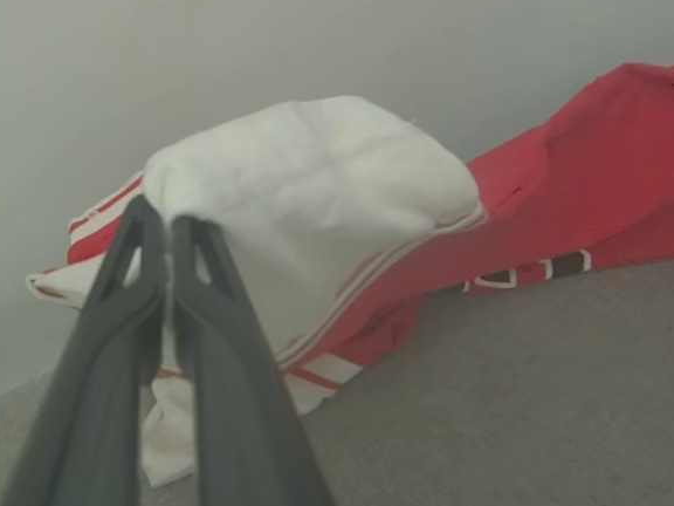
Query: How far back from the lens is the surface at (537,26)? Give it in cm. Roughly is fine. Number only.
Result: 51
Query: Give me the range from the camera to the surface at (53,166). Give it in cm. Roughly is fine. Number only.
Result: 36
Query: 30cm: is the surface at (222,103) farther than that from the camera?
Result: yes
Query: closest to cam between the surface at (480,455) and the surface at (565,313)?
Result: surface at (480,455)
Query: Depth to the surface at (116,166), please. Give it in cm. Roughly is fine. Number only.
Result: 39
Query: How far into the scene is the surface at (390,32), counting from the camera? Give it in cm. Roughly is fine. Number only.
Result: 44
